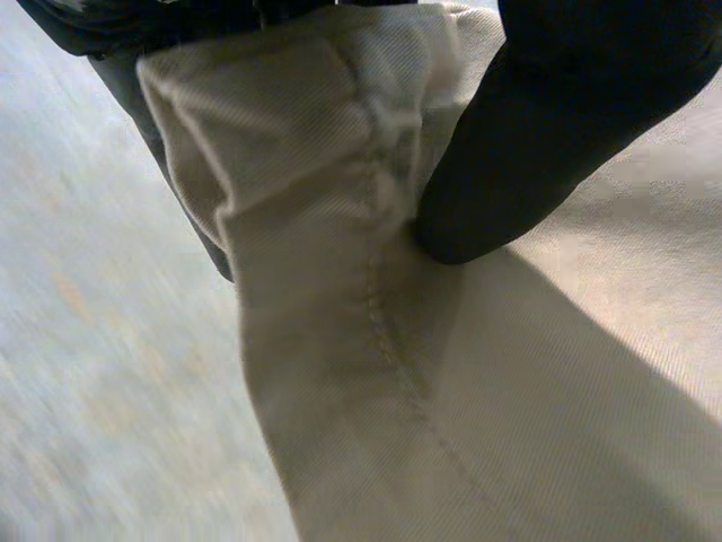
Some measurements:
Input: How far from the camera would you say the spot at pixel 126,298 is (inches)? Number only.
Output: 25.8
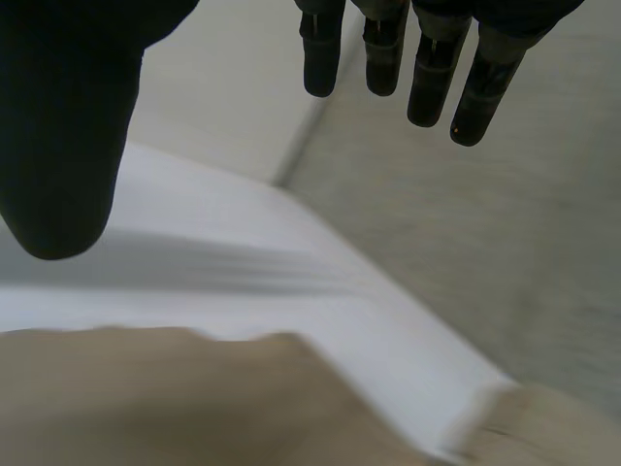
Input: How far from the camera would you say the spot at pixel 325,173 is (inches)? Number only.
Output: 34.3
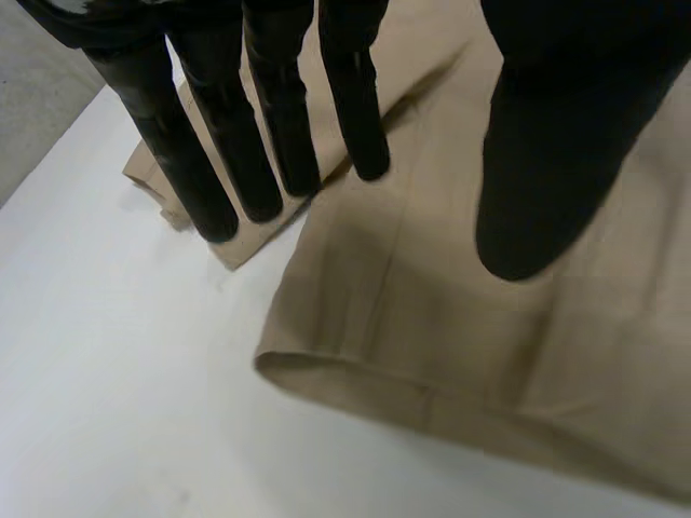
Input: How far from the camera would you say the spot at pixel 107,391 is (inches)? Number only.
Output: 13.3
